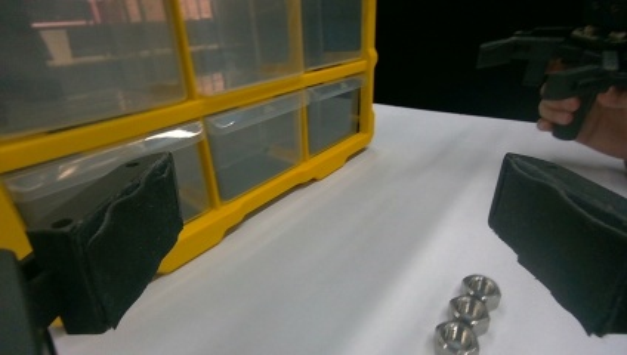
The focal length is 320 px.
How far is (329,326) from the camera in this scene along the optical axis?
200 mm

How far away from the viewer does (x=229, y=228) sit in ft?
0.970

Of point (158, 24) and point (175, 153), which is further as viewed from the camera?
point (175, 153)

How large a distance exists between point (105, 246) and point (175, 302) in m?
0.183

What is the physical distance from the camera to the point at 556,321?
0.645 feet

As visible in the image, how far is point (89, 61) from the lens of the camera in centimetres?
18.0

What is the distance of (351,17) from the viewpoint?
0.361 meters

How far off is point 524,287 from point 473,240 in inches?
2.18

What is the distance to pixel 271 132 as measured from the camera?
0.308 metres

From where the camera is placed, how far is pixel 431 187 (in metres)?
0.355

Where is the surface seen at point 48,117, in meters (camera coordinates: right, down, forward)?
(-0.143, -0.032, 0.172)

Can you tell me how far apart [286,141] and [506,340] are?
241 millimetres

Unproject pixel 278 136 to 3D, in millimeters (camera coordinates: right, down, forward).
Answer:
(-35, -40, 318)

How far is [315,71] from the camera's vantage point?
0.334 m

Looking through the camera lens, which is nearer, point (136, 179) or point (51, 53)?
point (136, 179)

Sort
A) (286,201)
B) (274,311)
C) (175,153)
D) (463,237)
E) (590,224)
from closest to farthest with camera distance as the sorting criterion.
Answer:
(590,224), (274,311), (175,153), (463,237), (286,201)

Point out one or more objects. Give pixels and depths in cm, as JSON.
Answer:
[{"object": "nuts", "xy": [466, 311], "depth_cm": 19.6}]

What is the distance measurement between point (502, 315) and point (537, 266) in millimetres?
161
